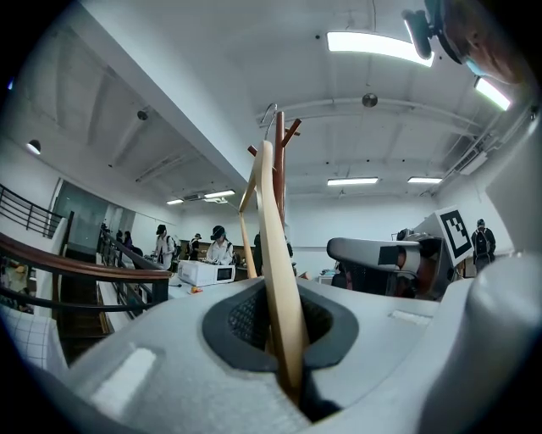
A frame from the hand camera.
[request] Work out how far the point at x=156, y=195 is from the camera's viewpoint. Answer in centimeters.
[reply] 405.0 centimeters
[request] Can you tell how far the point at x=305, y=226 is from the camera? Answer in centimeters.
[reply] 373.3 centimeters
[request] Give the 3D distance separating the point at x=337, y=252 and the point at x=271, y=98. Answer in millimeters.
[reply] 2342 millimeters
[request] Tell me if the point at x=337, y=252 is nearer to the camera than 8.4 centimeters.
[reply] No
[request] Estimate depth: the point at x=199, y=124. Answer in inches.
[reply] 35.7 inches
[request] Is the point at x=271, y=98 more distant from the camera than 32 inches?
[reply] Yes
